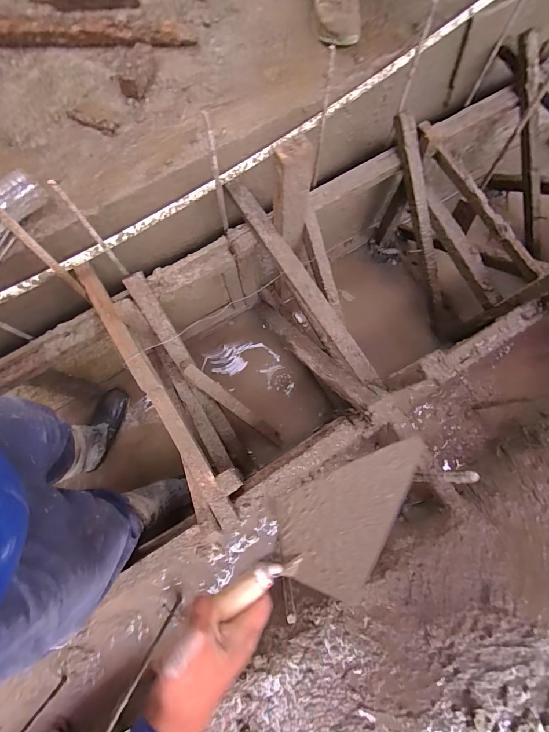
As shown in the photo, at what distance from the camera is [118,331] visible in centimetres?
80.5

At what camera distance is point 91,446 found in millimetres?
1103

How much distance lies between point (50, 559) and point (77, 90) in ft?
3.393

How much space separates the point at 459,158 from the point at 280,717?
1.374 metres

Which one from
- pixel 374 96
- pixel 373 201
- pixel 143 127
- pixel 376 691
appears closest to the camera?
pixel 376 691

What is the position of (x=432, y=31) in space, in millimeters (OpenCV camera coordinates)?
(436, -920, 955)

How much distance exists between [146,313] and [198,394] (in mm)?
280

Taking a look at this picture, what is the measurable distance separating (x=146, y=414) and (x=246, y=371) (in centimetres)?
40.0

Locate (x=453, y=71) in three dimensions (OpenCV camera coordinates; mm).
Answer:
(556, -917, 1081)

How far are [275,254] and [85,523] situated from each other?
2.359 feet

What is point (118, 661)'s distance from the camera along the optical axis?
0.786 m

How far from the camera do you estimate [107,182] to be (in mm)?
818

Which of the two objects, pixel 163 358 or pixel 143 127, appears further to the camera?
pixel 163 358

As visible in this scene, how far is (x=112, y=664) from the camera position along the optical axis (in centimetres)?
78.5

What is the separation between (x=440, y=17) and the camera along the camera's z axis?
95.1 centimetres

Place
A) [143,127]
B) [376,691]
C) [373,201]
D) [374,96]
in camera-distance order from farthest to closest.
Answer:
1. [373,201]
2. [374,96]
3. [143,127]
4. [376,691]

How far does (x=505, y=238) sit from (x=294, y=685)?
3.705ft

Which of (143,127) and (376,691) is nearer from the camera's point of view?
(376,691)

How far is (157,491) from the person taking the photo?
41.63 inches

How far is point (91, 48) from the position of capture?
2.825ft

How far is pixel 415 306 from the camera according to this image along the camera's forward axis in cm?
127.6

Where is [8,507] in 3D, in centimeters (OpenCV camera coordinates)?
(-25.0, 13.3, 32.6)

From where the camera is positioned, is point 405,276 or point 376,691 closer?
point 376,691
